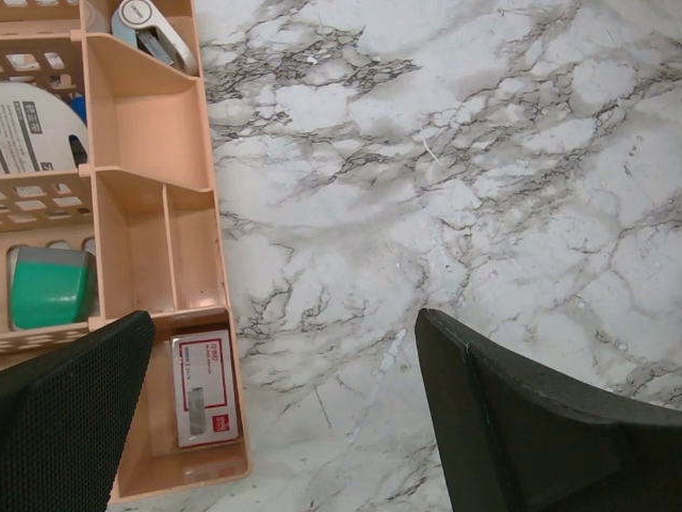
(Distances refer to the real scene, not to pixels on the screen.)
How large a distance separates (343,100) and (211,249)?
0.162 m

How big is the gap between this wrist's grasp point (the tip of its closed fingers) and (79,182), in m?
0.165

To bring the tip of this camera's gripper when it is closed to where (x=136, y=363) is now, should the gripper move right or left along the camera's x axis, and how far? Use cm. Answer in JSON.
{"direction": "left", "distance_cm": 4.1}

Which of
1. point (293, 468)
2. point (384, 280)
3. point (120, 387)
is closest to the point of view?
point (120, 387)

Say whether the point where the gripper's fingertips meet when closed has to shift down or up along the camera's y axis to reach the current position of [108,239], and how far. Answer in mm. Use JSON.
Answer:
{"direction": "up", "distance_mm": 29}

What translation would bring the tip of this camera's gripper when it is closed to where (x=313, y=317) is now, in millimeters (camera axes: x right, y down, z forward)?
(-1, 23, 181)

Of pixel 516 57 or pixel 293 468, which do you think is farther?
pixel 516 57

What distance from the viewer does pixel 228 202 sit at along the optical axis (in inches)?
13.11

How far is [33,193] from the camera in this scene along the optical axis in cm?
24.5

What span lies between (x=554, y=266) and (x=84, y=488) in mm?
365

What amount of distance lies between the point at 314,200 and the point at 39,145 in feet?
0.600

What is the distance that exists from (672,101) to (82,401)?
531 millimetres

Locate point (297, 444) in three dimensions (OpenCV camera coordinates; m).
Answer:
(-0.029, 0.127, 0.308)

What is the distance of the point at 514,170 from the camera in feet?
1.287

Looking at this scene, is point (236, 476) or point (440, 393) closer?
point (440, 393)

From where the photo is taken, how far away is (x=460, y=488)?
0.370ft

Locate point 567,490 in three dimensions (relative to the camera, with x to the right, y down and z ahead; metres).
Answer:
(0.033, 0.034, 0.069)

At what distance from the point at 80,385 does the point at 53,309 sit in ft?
0.677

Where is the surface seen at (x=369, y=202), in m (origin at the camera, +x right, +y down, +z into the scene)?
(0.021, -0.041, 0.357)

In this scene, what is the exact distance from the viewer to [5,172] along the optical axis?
26.8 cm

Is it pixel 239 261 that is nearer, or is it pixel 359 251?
pixel 239 261

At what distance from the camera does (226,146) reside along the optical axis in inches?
13.46

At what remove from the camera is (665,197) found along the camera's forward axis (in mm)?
419

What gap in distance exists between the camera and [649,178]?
1.379 ft

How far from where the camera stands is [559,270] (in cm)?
38.1

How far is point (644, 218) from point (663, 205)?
2.5 cm

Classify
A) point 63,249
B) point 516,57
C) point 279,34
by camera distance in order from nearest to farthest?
point 63,249
point 279,34
point 516,57
